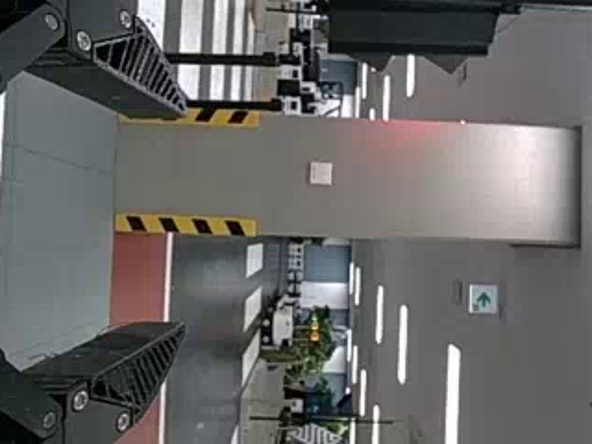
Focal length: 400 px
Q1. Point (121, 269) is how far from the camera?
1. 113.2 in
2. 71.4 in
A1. 1

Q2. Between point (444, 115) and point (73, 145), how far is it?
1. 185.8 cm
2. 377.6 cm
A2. 2

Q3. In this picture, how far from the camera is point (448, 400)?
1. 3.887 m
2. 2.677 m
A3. 1

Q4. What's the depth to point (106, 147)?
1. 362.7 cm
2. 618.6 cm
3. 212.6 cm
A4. 3

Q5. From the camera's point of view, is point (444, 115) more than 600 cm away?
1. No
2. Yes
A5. 1

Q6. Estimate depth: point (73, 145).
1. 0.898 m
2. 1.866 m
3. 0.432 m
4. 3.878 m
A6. 2

